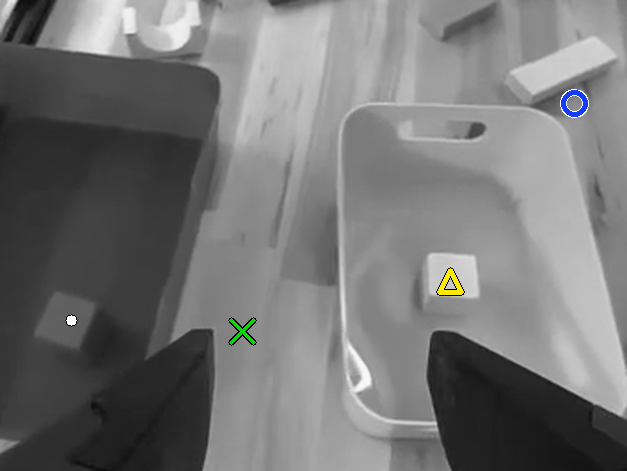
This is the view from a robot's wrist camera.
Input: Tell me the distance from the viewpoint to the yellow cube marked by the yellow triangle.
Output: 14.2 inches
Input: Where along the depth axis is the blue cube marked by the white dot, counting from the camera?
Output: 13.0 inches
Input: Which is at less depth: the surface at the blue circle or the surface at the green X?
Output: the surface at the green X
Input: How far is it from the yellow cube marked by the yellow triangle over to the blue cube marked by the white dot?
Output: 9.1 inches
